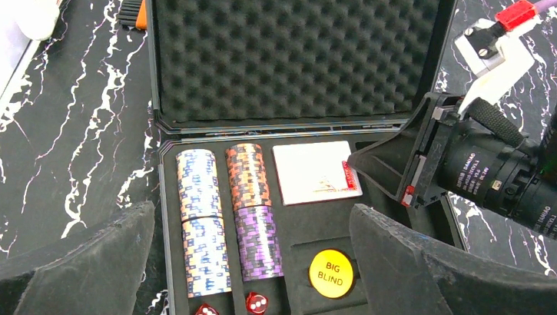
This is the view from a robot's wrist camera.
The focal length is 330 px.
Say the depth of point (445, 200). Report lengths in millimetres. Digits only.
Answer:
405
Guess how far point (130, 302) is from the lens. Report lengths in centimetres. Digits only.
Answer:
11.6
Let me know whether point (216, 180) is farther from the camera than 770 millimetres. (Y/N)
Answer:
N
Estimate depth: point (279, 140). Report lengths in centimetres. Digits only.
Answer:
37.3
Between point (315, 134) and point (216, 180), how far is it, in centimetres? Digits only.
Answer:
13.1
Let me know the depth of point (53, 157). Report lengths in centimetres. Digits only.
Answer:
34.5
